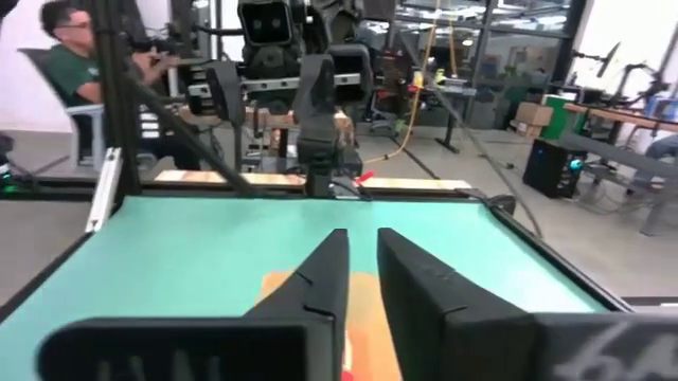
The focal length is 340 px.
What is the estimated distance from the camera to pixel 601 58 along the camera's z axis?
3.270m

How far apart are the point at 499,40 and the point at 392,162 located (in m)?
2.487

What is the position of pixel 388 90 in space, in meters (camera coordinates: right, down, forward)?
(0.556, -1.046, 3.717)

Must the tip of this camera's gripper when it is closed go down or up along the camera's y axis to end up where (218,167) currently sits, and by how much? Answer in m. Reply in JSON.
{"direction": "up", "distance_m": 0.053}

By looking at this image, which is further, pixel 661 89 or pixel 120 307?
pixel 661 89

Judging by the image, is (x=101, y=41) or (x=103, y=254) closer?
(x=103, y=254)

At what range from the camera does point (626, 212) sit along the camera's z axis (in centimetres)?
275.1

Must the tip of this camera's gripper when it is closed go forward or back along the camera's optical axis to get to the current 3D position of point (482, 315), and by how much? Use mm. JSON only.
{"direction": "back", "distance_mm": 51}

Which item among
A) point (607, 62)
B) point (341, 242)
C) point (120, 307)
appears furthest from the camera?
point (607, 62)

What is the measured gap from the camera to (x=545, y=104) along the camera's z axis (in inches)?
183.44

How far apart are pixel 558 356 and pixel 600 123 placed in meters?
4.023

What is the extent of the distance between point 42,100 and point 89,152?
221.8 centimetres

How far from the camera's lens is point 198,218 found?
0.577 metres

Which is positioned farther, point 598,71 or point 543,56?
point 543,56

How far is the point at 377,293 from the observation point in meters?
0.361

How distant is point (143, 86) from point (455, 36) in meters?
4.508

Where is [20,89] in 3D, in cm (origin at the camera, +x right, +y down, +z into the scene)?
(-305.9, -94.1, 327.6)

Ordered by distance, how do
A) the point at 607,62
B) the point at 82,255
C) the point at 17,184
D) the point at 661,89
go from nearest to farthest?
the point at 82,255, the point at 17,184, the point at 661,89, the point at 607,62

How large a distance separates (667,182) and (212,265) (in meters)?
3.125

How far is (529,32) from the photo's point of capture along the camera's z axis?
14.499 feet

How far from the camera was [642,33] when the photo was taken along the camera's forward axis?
3220mm

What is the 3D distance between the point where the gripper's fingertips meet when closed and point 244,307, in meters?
0.333

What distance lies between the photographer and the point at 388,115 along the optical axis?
13.290 ft

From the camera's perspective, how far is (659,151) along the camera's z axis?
8.309 feet

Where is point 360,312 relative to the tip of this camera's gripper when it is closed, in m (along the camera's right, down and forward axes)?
(0.015, 0.119, 0.264)

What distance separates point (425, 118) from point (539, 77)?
173.8 centimetres

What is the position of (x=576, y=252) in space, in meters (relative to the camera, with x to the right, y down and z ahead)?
(1.499, 0.410, 2.118)
